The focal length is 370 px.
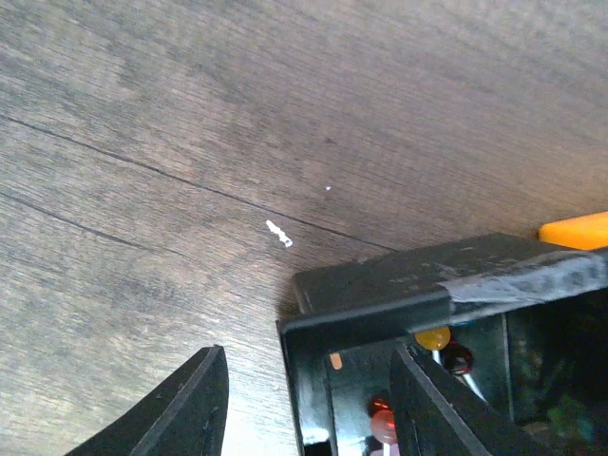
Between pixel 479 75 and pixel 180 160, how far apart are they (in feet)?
0.45

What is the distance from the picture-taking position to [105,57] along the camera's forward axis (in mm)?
143

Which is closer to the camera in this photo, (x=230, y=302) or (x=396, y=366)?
(x=396, y=366)

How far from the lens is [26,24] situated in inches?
5.44

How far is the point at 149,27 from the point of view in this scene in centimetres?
14.4

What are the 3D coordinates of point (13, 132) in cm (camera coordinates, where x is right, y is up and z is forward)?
(-11.4, 3.8, 14.2)

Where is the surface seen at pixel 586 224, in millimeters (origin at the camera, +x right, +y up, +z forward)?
(127, 3, 167)

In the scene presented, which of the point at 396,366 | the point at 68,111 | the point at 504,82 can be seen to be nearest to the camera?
the point at 396,366

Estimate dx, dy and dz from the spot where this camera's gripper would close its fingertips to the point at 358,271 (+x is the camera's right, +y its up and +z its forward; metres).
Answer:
(0.020, 0.019, 0.054)

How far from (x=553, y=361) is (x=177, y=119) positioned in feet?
0.68

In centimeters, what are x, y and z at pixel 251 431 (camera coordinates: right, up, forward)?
(-2.7, -9.4, 17.4)

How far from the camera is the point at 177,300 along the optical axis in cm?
16.0

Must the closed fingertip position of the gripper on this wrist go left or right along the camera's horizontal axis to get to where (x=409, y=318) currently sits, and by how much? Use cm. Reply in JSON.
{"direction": "right", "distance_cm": 2.4}

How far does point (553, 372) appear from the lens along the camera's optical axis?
181mm

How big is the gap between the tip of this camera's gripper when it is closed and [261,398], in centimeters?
9.1

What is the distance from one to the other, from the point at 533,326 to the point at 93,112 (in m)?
0.22

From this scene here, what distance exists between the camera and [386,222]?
16.9 centimetres

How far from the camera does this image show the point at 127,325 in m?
0.16

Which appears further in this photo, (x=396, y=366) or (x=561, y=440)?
(x=561, y=440)

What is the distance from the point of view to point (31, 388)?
157mm

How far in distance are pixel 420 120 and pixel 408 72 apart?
2.1cm

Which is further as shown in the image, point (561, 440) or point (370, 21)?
point (561, 440)

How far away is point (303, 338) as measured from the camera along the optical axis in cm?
8.7

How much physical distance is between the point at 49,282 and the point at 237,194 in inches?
3.36

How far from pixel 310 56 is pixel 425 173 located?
71mm

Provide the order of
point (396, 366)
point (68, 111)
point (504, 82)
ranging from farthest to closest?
1. point (504, 82)
2. point (68, 111)
3. point (396, 366)

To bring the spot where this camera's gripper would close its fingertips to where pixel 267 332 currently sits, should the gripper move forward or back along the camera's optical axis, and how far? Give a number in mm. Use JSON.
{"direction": "forward", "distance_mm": 73}
